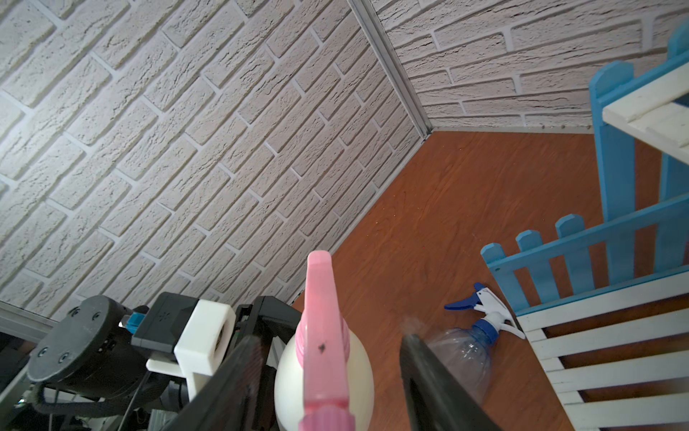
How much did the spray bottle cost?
Can't tell from the photo
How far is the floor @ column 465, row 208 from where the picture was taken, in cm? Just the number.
52.8
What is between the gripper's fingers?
A pink and cream object
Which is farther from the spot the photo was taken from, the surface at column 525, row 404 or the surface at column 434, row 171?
surface at column 434, row 171
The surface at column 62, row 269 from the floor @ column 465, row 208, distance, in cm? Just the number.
88.7
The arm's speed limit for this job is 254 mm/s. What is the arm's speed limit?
The arm's speed limit is 254 mm/s.
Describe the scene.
A black gripper is around a pink and cream object above a reddish-brown floor. White brick-patterned walls meet in a corner behind it. On the right are a clear spray bottle with a blue and white top and a blue and white slatted wooden structure.
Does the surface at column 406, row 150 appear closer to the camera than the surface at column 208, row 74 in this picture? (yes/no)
No
